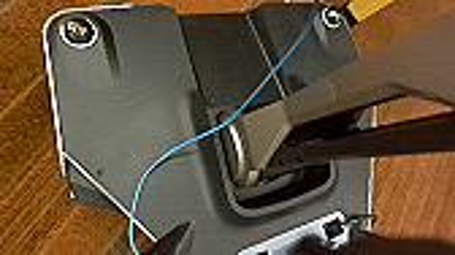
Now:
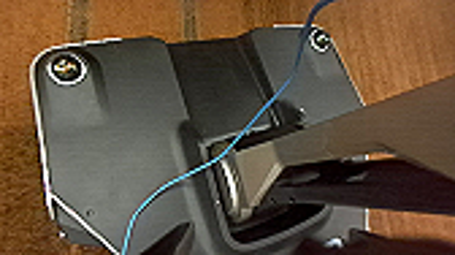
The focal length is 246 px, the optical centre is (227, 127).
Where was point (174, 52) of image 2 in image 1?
[185, 23]
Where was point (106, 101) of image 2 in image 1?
[117, 67]
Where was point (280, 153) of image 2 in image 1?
[289, 111]
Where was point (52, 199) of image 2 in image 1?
[66, 158]
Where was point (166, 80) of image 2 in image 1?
[176, 48]
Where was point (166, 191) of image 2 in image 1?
[173, 155]
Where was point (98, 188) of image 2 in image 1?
[109, 149]
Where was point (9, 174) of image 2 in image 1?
[21, 142]
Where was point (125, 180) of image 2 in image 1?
[135, 143]
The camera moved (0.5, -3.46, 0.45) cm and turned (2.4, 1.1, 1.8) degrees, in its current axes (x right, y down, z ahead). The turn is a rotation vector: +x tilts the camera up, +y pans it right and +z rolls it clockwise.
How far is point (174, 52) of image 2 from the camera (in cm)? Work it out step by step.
In image 1: (185, 23)
Lens distortion: small
With the camera's turn undone = (185, 23) rotated by (-2.4, -1.1, -1.8) degrees = (178, 36)
Shift in y = 36 - 52 = -16 px
Pixels from centre = 36 - 127 = -91 px
Depth = (focal length * move down - pixels from centre * move ahead) / shift = (246 * (-3.46) - (-91) * 0.45) / (-16) = (-851.16 - (-40.95)) / (-16) = -810.21 / (-16) = 50.6 cm
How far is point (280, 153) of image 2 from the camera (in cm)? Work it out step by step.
In image 1: (289, 111)
Lens distortion: small
With the camera's turn undone = (289, 111) rotated by (-2.4, -1.1, -1.8) degrees = (284, 120)
Shift in y = 120 - 153 = -33 px
Pixels from centre = 120 - 127 = -7 px
Depth = (focal length * move down - pixels from centre * move ahead) / shift = (246 * (-3.46) - (-7) * 0.45) / (-33) = (-851.16 - (-3.15)) / (-33) = -848.01 / (-33) = 25.7 cm
